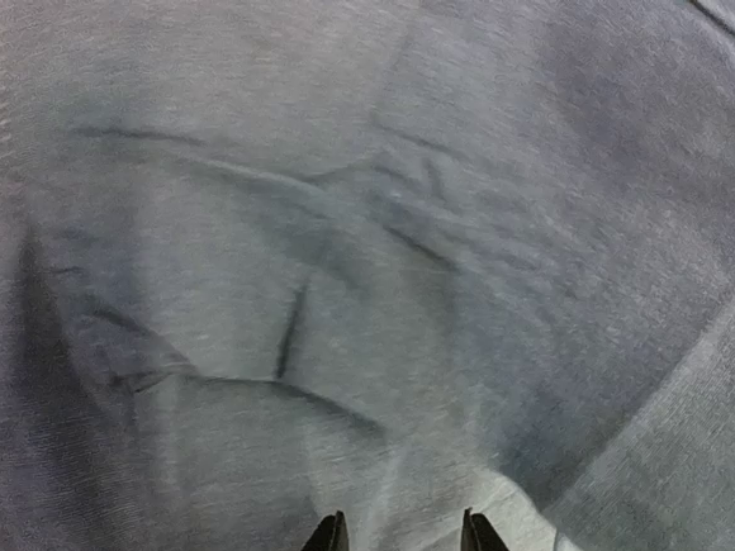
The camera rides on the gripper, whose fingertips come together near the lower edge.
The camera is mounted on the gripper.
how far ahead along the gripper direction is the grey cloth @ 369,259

Around 51 mm forward.

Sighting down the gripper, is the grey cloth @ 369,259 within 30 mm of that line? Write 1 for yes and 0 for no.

0

